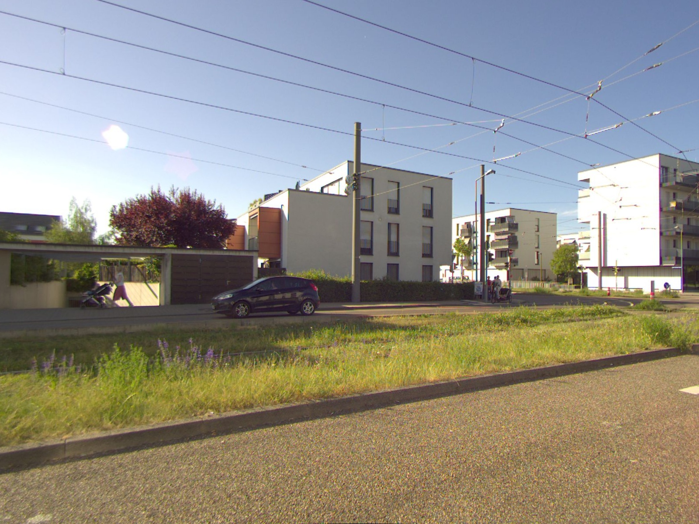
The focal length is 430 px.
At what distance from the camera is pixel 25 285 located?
23.7m

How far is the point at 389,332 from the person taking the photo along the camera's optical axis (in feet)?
34.8

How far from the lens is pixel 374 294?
83.9 feet

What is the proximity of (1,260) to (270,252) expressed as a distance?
13.2 meters

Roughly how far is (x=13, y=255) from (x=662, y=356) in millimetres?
27587

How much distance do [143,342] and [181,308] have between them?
31.7 ft

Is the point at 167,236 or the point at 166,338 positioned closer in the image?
the point at 166,338

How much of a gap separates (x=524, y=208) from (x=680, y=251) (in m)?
26.0

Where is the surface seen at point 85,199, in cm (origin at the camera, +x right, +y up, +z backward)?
(-3248, 735, -5425)

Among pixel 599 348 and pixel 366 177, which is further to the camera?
pixel 366 177

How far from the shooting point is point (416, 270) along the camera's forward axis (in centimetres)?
3206

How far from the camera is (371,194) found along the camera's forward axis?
98.9 feet

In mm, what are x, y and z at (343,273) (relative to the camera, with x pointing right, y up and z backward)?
(-426, -720, -28902)

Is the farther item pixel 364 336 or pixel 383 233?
pixel 383 233

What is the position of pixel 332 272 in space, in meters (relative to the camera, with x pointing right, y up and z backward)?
(-1.11, -0.68, -28.49)

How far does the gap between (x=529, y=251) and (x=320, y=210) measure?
59334mm

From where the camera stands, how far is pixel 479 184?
33461 millimetres

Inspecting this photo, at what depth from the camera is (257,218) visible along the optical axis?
27.4m

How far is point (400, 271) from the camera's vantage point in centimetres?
3134

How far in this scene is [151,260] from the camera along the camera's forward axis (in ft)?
76.9

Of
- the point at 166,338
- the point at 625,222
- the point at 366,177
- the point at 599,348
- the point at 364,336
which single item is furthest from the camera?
the point at 625,222

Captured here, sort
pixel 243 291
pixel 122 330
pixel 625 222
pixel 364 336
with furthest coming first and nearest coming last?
1. pixel 625 222
2. pixel 243 291
3. pixel 122 330
4. pixel 364 336

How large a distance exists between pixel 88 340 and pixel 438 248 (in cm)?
2711
